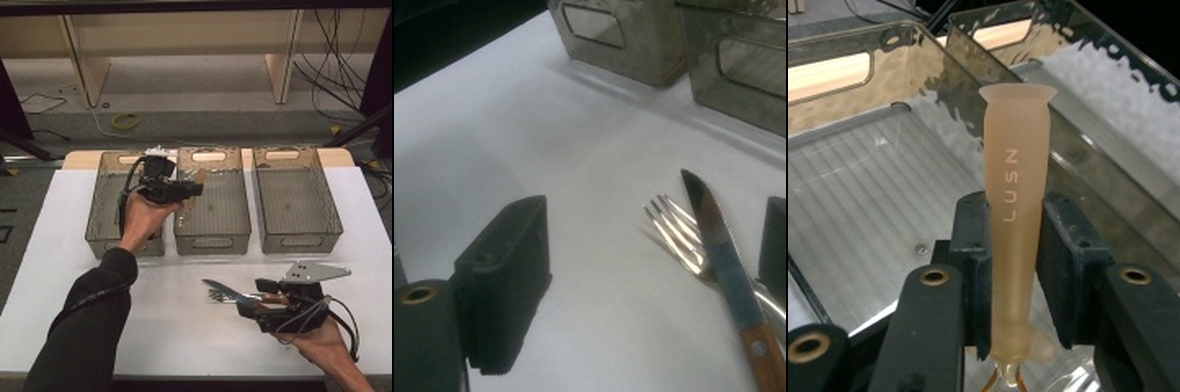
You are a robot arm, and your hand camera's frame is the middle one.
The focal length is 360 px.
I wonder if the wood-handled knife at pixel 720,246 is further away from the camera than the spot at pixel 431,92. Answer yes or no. no
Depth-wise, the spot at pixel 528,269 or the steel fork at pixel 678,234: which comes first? Pretty sure it's the spot at pixel 528,269.
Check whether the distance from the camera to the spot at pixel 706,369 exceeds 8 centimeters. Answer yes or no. yes
